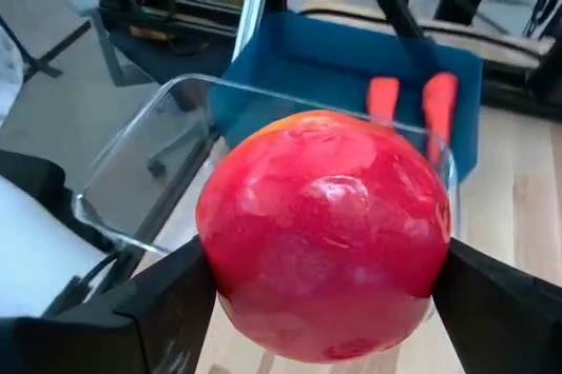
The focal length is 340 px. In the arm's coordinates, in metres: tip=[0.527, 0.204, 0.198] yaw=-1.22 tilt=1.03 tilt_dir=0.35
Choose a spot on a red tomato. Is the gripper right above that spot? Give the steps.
Red tomato: at (324, 232)
Going straight down, the gripper lands at: (324, 250)
Offset right in the picture: about -0.003 m
Offset up in the picture: about -0.011 m (measured in the arm's xy plane; from this camera angle, the point appears above the landing spot)
Picture right, in the arm's axes = (cos(yaw), sin(yaw)) = (cos(-1.22), sin(-1.22)) = (0.344, -0.939)
Picture up, in the arm's axes = (-sin(yaw), cos(yaw)) = (0.939, 0.344)
Move = offset right * picture right + offset up * picture up = -0.003 * (0.344, -0.939) + (-0.011) * (0.939, 0.344) = (-0.011, -0.001) m
Target = tip + move = (0.527, 0.204) + (-0.011, -0.001) = (0.516, 0.203) m
Distance to move = sqrt((-0.011)^2 + (-0.001)^2) = 0.011 m
Lined up (within 0.02 m)? 0.011 < 0.02, so yes
